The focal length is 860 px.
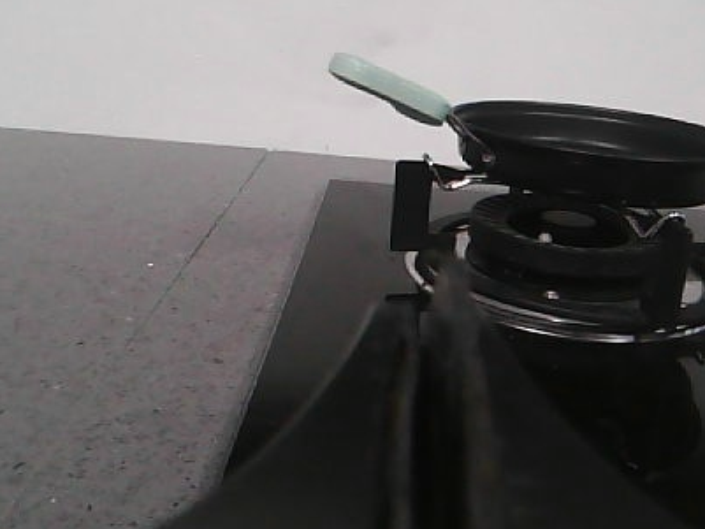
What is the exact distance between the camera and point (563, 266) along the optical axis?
0.423 meters

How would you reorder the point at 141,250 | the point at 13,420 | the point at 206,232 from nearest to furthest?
the point at 13,420, the point at 141,250, the point at 206,232

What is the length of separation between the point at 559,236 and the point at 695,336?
0.085 metres

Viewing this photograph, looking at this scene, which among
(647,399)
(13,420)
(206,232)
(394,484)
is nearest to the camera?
(394,484)

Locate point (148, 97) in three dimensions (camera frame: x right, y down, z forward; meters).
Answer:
(-0.172, -0.142, 0.740)

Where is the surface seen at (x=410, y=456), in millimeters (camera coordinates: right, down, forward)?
(6, 21, 97)

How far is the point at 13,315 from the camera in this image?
414 mm

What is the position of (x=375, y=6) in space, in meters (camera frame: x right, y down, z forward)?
(0.018, -0.214, 0.698)

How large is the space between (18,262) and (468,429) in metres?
0.426

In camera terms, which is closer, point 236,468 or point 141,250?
point 236,468

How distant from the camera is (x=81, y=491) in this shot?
294 mm

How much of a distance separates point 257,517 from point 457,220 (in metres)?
0.427

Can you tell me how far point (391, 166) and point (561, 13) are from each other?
0.192 m

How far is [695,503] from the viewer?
0.293 metres

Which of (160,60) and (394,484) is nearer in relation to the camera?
(394,484)

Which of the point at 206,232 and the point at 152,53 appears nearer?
the point at 206,232

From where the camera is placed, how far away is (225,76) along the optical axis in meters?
0.729

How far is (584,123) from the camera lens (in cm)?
52.4

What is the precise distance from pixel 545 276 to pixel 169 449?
0.203 meters

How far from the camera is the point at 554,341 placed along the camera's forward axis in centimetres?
40.0

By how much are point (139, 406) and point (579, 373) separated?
0.181 metres

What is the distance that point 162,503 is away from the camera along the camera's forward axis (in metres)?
0.289

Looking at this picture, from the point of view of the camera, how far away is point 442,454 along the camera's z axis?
0.342ft
